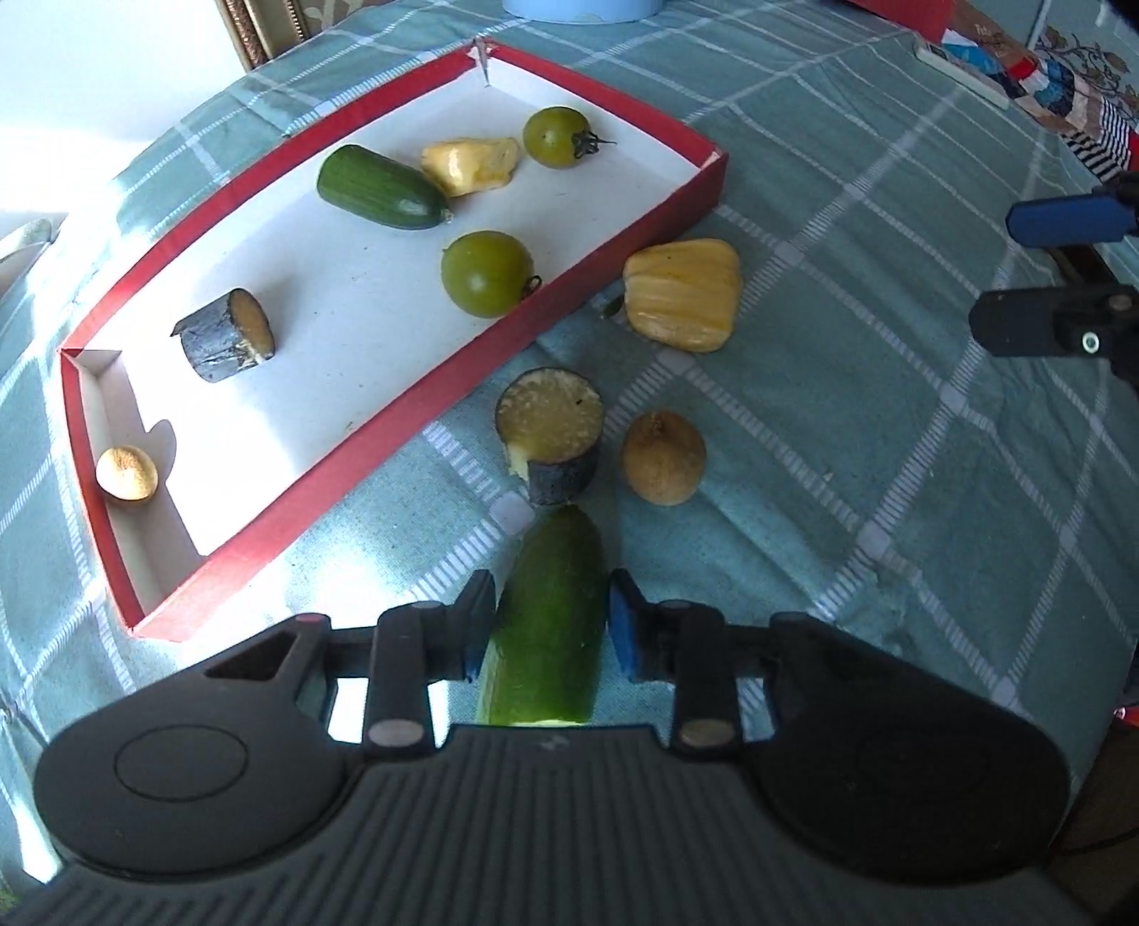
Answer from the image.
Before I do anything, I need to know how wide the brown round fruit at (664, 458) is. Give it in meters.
0.028
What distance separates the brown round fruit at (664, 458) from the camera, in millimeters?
165
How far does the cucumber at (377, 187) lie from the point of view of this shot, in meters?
0.215
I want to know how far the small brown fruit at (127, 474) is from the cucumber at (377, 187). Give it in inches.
6.7
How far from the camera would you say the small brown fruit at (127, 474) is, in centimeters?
17.0
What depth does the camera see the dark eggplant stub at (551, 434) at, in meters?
0.160
